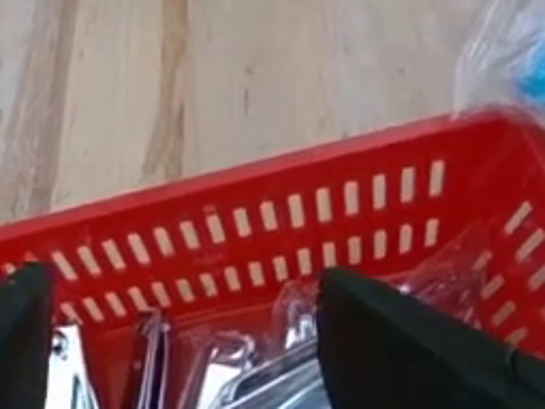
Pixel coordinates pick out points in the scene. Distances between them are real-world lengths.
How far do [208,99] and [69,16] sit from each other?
0.078 metres

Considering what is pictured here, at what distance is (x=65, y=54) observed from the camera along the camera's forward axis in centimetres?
26.8

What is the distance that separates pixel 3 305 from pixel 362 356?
0.150 feet

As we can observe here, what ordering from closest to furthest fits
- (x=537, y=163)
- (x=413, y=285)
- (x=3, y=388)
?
1. (x=3, y=388)
2. (x=537, y=163)
3. (x=413, y=285)

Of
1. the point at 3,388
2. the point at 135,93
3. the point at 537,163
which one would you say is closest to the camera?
the point at 3,388

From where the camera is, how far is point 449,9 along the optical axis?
25.8 centimetres

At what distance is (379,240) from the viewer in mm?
201

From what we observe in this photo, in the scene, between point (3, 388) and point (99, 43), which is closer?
point (3, 388)

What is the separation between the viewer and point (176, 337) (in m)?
0.205

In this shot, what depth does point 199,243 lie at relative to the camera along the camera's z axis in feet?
0.604

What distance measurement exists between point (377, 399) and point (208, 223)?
0.097 meters

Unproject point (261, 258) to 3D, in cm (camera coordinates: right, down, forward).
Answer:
(-0.4, 1.4, 19.4)

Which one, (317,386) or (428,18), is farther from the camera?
(428,18)

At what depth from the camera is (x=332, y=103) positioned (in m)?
0.245

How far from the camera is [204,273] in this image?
0.194m

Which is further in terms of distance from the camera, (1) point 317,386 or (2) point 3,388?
(1) point 317,386

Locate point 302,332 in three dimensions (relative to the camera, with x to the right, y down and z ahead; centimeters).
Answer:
(0.7, 3.4, 19.4)

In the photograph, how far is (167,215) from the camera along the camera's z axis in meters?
0.174

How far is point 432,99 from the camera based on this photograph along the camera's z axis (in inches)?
9.50

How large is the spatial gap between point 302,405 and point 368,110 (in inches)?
4.17

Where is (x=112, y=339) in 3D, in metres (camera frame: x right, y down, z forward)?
(-0.048, 0.041, 0.206)

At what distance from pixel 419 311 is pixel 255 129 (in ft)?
0.515

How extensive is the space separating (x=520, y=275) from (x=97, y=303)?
108 mm
